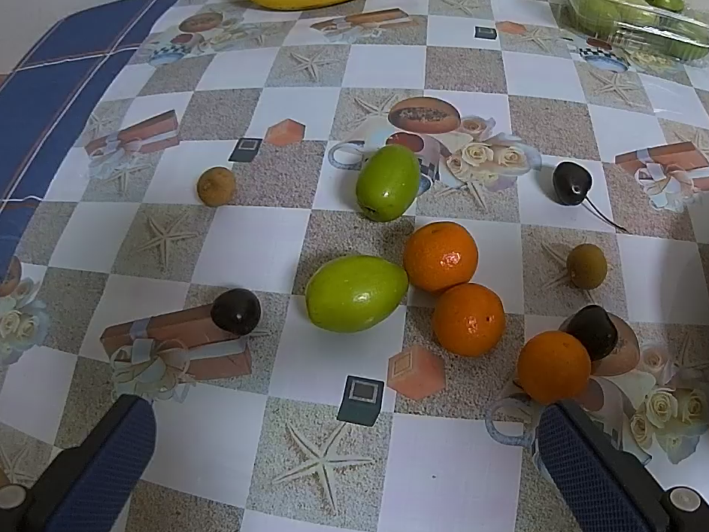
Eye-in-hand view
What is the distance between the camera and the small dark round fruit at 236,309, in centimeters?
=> 24.9 cm, roughly.
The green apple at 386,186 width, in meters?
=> My estimate is 0.038 m.
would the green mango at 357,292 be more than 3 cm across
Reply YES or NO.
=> YES
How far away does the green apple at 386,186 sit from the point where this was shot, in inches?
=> It's about 10.4 in away.
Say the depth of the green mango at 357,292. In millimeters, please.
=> Maybe 230 mm.
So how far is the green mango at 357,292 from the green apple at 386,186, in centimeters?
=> Straight line: 7.0 cm.
